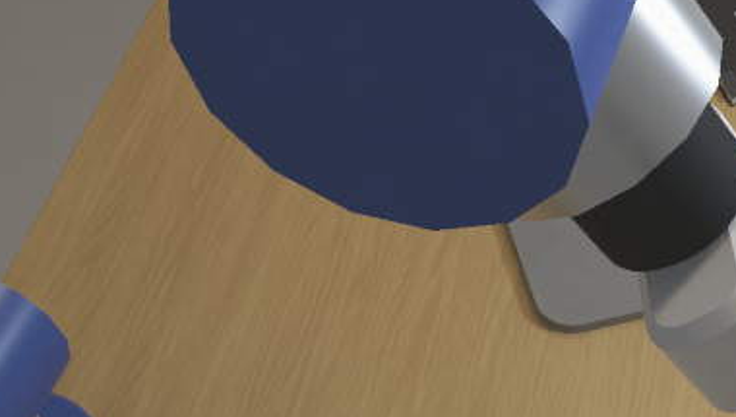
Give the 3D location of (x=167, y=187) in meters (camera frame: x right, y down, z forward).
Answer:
(-0.156, -0.016, 1.014)

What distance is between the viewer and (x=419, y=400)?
33.97 inches

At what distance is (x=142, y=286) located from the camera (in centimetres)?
95.2

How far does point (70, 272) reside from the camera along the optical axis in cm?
96.8

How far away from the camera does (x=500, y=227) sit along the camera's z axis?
3.128 feet

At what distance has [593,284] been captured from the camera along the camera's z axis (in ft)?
2.976

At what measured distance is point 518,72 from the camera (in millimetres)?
279

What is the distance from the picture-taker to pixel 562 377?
0.863 meters

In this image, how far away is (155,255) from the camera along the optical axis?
970 mm

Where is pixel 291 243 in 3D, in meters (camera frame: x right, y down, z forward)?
(-0.057, 0.026, 0.964)

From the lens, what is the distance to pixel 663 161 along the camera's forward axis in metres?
0.346
